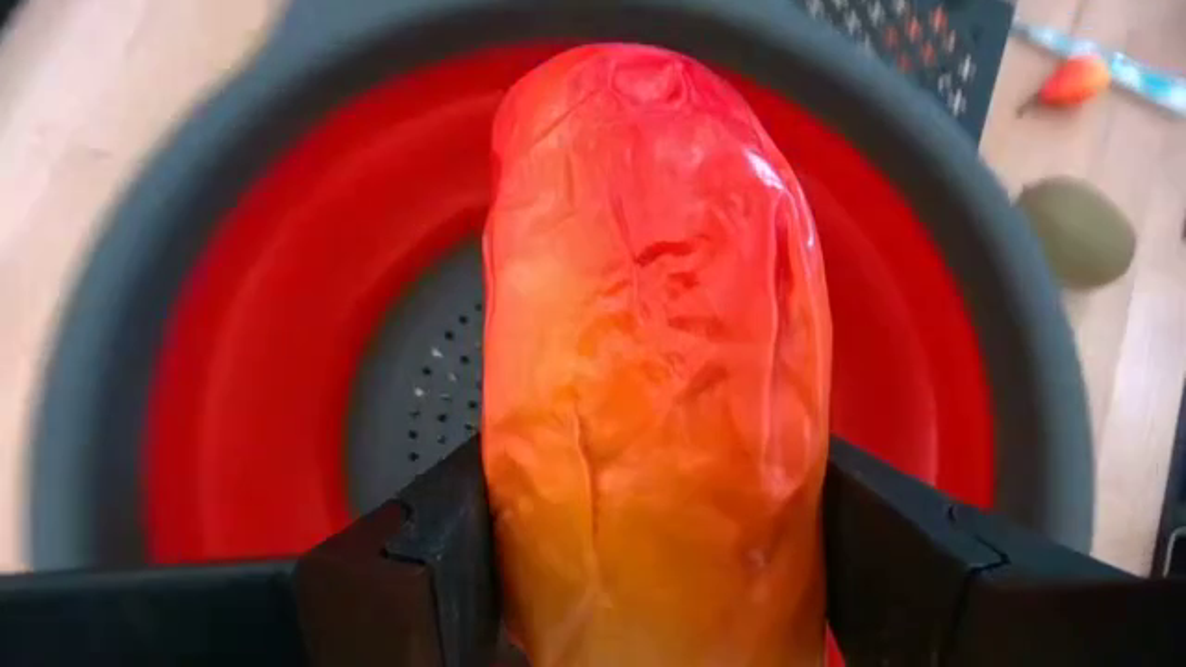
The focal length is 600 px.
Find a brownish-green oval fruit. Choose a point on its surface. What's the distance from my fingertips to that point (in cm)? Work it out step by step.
Where the fingertips would meet: at (653, 444), depth: about 11.0 cm
Brownish-green oval fruit: at (1085, 232), depth: about 34.2 cm
Ahead = object depth - fingertip depth = 34.2 - 11.0 = 23.2 cm
Right of the fingertips: about 27.1 cm
Down from the fingertips: about -8.1 cm
Total distance = sqrt(ahead^2 + right^2 + down^2) = sqrt(23.2^2 + 27.1^2 + (-8.1)^2) = 36.6 cm
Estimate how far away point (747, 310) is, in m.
0.081
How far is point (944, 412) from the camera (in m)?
0.142
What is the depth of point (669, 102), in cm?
8.8
